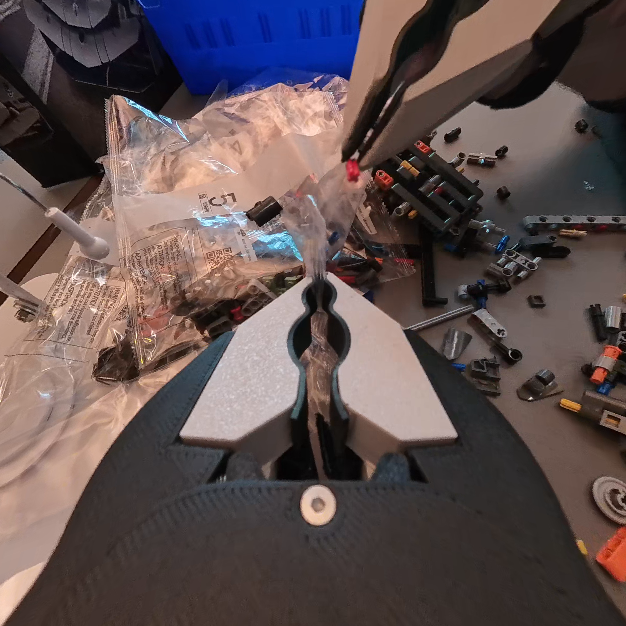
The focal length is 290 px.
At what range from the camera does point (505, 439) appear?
63 mm

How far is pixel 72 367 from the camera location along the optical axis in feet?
0.64

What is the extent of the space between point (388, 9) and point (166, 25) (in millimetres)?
387

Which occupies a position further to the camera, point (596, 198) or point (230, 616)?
point (596, 198)

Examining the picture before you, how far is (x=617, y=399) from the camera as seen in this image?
157 mm

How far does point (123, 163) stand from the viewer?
0.22 metres

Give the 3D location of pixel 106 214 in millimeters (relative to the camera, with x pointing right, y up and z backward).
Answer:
(-175, 85, -247)

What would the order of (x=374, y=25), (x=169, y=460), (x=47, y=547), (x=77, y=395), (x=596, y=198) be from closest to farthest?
(x=169, y=460), (x=374, y=25), (x=47, y=547), (x=77, y=395), (x=596, y=198)

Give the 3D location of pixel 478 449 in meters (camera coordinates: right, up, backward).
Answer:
(0.036, -0.029, -0.061)

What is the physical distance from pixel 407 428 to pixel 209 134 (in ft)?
1.00

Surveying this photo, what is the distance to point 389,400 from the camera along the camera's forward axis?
0.236 feet

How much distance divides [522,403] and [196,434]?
17.8cm

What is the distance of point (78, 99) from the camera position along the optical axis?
0.30 m

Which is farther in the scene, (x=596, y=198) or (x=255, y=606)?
(x=596, y=198)

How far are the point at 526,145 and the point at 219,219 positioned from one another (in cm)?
29.1

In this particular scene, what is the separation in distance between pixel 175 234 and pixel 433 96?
172 millimetres

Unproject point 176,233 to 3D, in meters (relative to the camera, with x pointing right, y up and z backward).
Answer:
(-0.094, 0.055, -0.199)

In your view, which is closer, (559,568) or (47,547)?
(559,568)

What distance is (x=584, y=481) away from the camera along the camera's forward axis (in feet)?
0.47

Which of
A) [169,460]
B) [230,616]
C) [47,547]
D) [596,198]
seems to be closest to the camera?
[230,616]

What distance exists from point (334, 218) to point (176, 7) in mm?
381

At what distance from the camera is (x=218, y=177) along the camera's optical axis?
9.33 inches

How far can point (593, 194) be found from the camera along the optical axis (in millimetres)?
226
